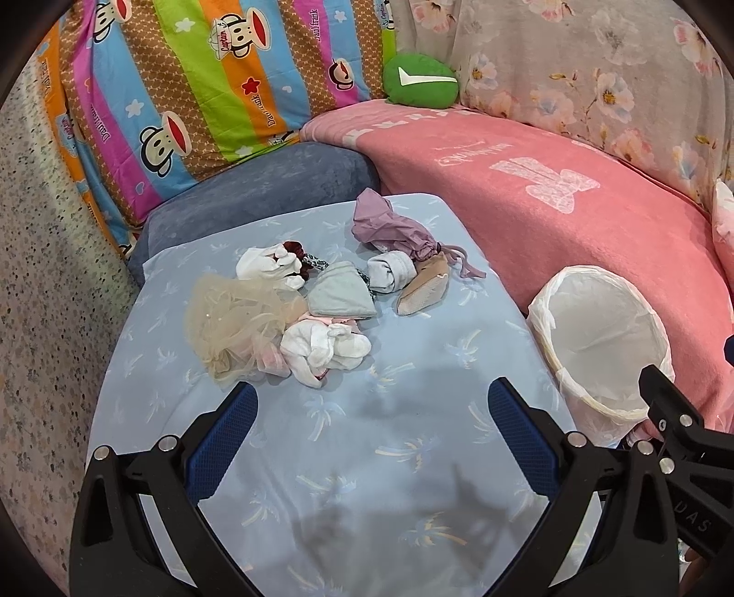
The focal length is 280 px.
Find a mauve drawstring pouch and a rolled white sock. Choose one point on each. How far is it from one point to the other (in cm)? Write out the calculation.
Mauve drawstring pouch: at (390, 225), depth ≈ 36.8 cm
Rolled white sock: at (392, 273), depth ≈ 34.8 cm
Difference across the image ≈ 6.7 cm
Depth difference = 36.8 - 34.8 = 2.0 cm
Straight-line distance = √(difference across the image² + depth difference²) = √(6.7² + 2.0²) = 7.0 cm
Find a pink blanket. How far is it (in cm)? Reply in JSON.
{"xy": [551, 207], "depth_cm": 42.3}
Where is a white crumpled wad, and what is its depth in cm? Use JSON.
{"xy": [271, 269], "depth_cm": 36.4}
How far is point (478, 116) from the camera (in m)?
0.891
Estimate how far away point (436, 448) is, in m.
0.235
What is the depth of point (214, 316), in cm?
30.8
